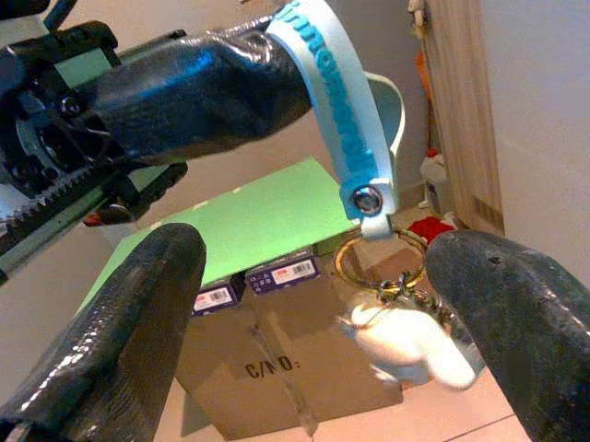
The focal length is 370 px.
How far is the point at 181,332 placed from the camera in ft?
0.274

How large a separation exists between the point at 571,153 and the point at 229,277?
0.564m

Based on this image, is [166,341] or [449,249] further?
[449,249]

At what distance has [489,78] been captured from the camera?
0.594 meters

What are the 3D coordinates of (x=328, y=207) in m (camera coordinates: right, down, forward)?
(0.072, -0.019, 0.766)

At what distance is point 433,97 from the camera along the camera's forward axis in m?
1.062

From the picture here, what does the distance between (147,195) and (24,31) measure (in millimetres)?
63

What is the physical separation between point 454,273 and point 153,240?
0.072 metres

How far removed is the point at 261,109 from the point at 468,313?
69 millimetres

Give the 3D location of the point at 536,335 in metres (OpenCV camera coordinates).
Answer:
(0.044, 0.021, 0.066)

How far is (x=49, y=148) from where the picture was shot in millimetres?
110

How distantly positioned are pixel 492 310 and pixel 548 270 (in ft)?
0.046

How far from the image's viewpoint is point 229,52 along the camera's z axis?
0.084 meters

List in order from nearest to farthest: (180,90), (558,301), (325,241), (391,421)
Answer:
(558,301)
(180,90)
(325,241)
(391,421)

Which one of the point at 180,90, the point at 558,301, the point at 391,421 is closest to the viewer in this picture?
the point at 558,301

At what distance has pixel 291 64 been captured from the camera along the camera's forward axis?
0.084 m

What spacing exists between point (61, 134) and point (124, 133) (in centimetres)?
2.5

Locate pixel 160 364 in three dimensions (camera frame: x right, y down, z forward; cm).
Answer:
(-2.6, 2.8, 7.2)

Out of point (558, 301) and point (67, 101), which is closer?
point (558, 301)

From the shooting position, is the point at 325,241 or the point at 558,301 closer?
the point at 558,301

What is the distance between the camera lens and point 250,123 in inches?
3.60

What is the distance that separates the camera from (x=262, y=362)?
2.843 ft

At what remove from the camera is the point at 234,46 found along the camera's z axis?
8.5 cm
